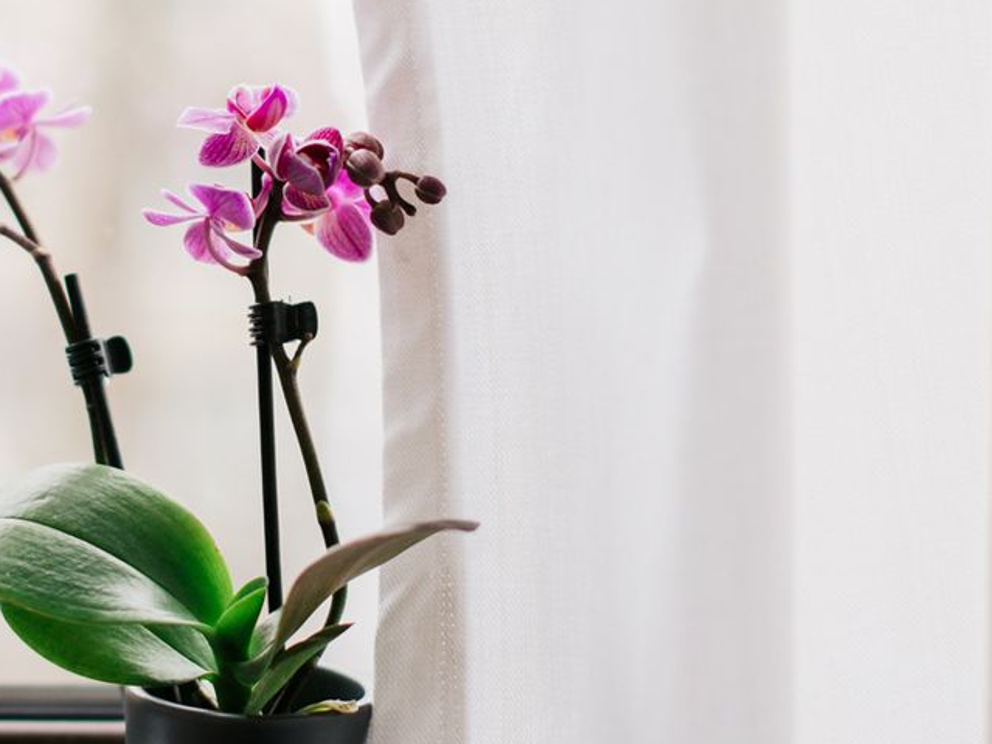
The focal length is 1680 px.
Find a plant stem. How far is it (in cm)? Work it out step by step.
Pixel: (295, 410)
Opposite edges: (258, 225), (337, 620)
Apparent size = √((337 - 258)² + (620 - 225)²) = 403 px
Actual size ≈ 14.6 cm
Depth = focal length × actual size / apparent size = 1680 × 14.6 / 403 = 60.9 cm
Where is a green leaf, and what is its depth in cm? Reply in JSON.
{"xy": [97, 527], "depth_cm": 59.0}
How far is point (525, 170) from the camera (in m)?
0.568
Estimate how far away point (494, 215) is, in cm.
56.8
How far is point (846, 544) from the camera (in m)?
0.584
